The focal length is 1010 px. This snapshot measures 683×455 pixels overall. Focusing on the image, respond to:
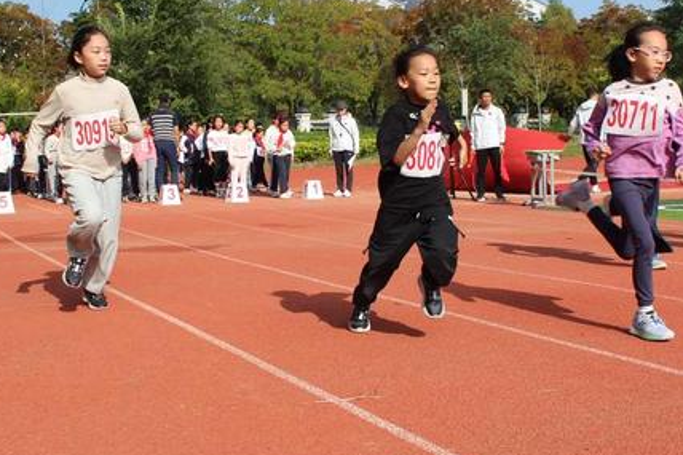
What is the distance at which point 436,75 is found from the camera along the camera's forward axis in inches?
262

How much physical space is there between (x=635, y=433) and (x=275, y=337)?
119 inches

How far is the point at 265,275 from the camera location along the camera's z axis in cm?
1037

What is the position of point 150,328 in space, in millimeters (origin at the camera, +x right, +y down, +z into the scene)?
(-1442, 761, 7642)

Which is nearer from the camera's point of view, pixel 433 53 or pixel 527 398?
pixel 527 398

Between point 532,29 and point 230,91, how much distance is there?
28232 millimetres

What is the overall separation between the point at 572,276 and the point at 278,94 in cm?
5460

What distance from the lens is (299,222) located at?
1661 centimetres

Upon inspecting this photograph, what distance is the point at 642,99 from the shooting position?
23.6ft

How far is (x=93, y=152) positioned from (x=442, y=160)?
3.12 meters

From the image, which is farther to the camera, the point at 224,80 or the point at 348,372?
the point at 224,80

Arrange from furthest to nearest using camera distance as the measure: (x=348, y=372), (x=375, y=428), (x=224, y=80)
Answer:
1. (x=224, y=80)
2. (x=348, y=372)
3. (x=375, y=428)

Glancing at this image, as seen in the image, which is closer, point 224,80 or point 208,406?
point 208,406

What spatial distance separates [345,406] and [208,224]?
11811mm

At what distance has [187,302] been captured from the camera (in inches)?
345

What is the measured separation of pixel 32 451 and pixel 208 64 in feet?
120

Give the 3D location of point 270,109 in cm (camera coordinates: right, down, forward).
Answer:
(-468, -779, 6666)

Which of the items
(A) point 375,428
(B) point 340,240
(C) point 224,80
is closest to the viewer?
(A) point 375,428

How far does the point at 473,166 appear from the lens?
2129 cm

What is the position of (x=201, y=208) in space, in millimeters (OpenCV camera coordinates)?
(-2896, -397, 20971)

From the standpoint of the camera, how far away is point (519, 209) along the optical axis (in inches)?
716

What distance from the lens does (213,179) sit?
85.9ft

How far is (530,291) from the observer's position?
356 inches
